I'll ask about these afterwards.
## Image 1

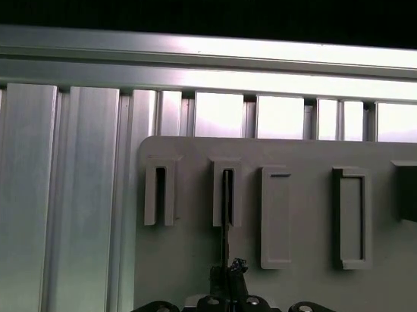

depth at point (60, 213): 18.4 centimeters
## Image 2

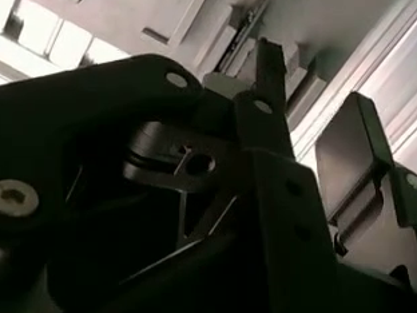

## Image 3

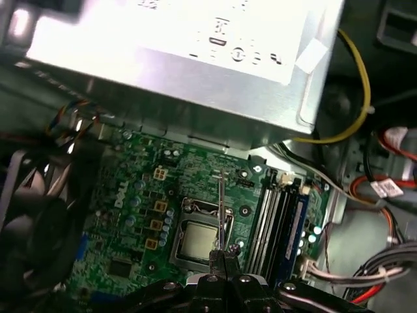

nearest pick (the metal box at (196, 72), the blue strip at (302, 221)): the metal box
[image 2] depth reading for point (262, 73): 13.7 centimeters
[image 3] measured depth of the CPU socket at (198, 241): 24.9 centimeters
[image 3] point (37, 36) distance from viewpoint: 11.1 centimeters
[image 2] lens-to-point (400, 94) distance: 25.9 centimeters
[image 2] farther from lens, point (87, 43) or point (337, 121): point (87, 43)
